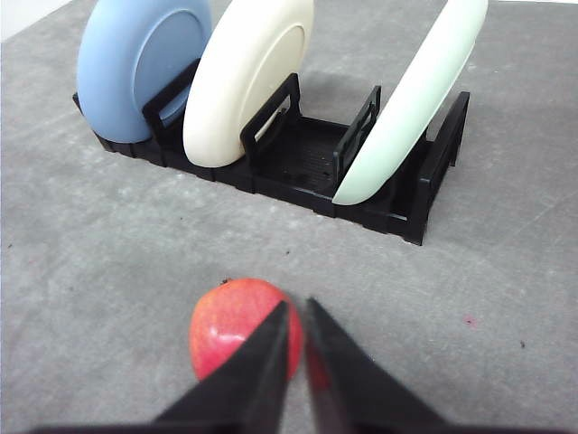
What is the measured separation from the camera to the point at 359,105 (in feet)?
1.62

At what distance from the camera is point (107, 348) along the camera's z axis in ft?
1.10

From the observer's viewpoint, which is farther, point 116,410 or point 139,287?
point 139,287

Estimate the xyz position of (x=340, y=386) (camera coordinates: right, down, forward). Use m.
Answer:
(0.009, 0.034, 0.083)

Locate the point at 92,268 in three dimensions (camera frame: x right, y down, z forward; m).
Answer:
(-0.195, 0.050, 0.392)

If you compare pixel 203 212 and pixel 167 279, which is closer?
pixel 167 279

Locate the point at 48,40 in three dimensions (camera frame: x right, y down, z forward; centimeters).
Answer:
(-45.9, -32.5, 75.5)

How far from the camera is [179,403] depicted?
82 mm

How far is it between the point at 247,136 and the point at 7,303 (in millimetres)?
271

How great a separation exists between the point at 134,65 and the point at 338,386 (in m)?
0.38

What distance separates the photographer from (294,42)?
0.38 meters

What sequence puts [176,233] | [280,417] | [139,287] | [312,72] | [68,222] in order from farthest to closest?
[312,72], [68,222], [176,233], [139,287], [280,417]

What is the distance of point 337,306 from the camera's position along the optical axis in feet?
1.08

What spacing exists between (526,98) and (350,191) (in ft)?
0.97

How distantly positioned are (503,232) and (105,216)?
0.39 meters

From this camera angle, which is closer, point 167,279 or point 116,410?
point 116,410

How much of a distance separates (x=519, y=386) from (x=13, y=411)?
36.9cm

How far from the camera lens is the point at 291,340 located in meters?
0.30

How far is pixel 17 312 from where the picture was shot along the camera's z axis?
371mm

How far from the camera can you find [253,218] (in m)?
0.40

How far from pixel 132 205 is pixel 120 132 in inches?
3.04

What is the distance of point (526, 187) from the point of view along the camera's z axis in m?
0.38

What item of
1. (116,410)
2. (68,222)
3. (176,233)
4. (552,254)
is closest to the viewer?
(116,410)
